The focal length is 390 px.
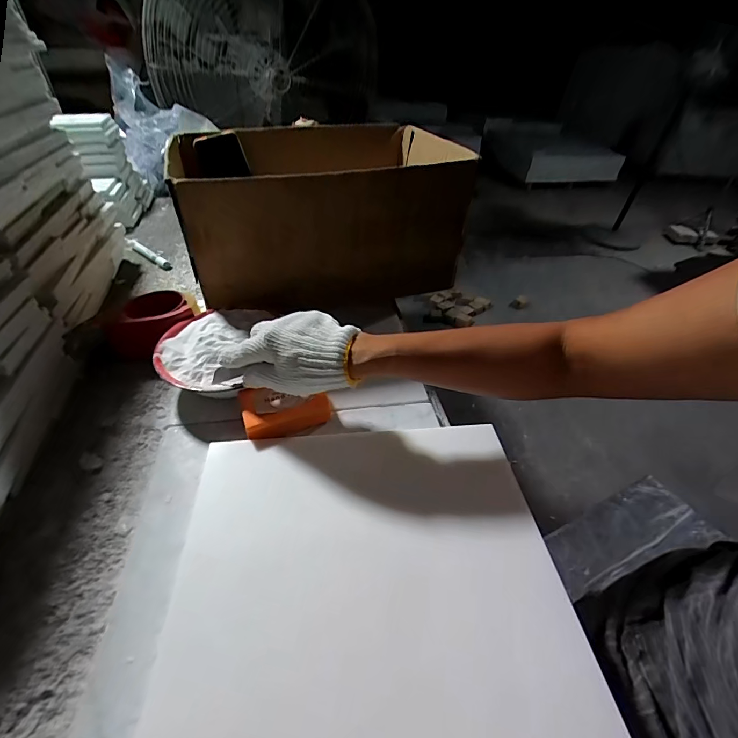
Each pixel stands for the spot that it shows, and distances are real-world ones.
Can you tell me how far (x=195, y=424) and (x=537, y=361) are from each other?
36.8cm

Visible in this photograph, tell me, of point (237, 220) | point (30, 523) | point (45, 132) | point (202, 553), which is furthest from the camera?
point (45, 132)

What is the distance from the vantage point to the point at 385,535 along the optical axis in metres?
0.34

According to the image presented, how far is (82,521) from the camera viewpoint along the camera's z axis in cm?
36.6

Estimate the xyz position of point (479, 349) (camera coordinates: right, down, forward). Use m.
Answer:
(0.099, -0.018, 0.350)

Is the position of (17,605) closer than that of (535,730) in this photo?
No

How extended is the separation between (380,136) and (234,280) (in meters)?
0.46

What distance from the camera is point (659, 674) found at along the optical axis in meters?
0.32

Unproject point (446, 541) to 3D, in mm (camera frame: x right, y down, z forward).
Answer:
(67, 149, 337)

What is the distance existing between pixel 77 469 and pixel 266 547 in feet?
0.77

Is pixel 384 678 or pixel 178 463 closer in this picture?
pixel 384 678

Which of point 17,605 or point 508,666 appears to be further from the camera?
point 17,605

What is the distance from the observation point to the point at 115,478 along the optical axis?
0.40 metres

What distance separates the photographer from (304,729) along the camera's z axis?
26.3 centimetres

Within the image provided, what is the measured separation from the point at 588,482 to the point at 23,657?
146.8 centimetres

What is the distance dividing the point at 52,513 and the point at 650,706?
1.778ft

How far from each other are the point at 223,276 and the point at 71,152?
39.1 centimetres

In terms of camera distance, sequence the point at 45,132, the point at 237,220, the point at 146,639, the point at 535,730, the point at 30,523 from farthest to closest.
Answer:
the point at 45,132 → the point at 237,220 → the point at 30,523 → the point at 146,639 → the point at 535,730

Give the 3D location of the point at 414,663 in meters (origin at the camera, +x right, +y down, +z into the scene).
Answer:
(0.033, 0.217, 0.287)

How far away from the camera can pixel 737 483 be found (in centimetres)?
127.1

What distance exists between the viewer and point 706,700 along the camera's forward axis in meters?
0.29

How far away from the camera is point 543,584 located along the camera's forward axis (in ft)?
1.01

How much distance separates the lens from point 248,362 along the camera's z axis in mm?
396
